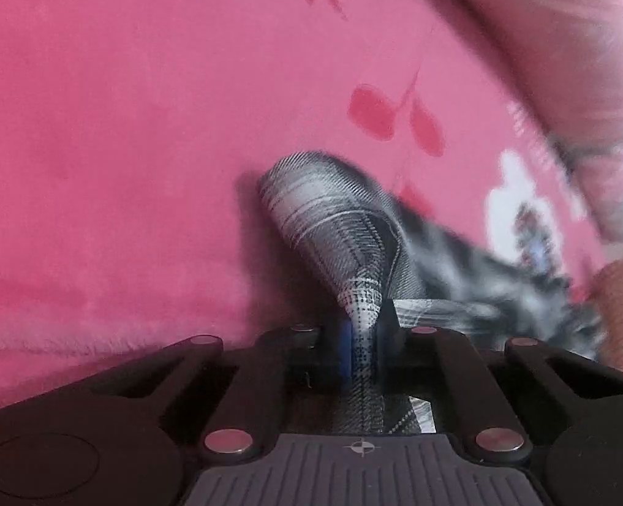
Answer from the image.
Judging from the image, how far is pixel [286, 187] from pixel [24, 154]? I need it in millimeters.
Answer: Roughly 87 mm.
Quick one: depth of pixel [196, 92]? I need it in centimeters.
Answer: I'd estimate 16.8 cm.
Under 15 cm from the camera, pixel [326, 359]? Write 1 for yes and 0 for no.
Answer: 1
